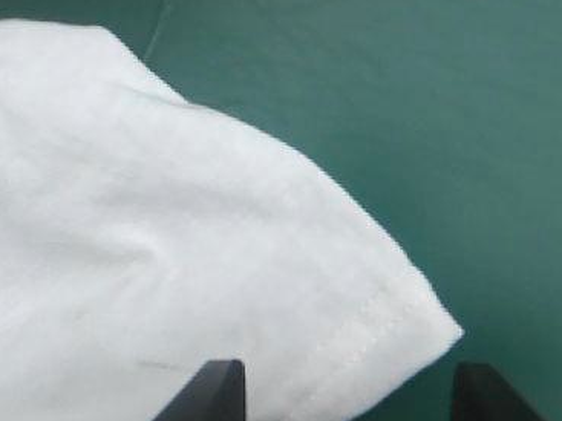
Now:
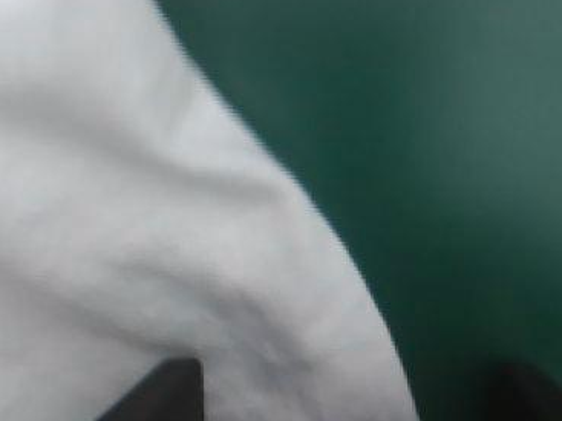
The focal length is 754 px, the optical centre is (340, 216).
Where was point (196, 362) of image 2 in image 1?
on the gripper
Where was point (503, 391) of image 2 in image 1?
on the gripper
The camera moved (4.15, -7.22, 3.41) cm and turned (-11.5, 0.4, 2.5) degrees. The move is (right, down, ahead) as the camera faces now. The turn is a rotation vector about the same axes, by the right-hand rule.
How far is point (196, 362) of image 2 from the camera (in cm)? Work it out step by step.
Same point in image 1: it moves with the camera, so can't triangulate
Estimated depth ≈ 11.7 cm
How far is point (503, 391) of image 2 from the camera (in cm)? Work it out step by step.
Same point in image 1: it moves with the camera, so can't triangulate
Estimated depth ≈ 11.4 cm
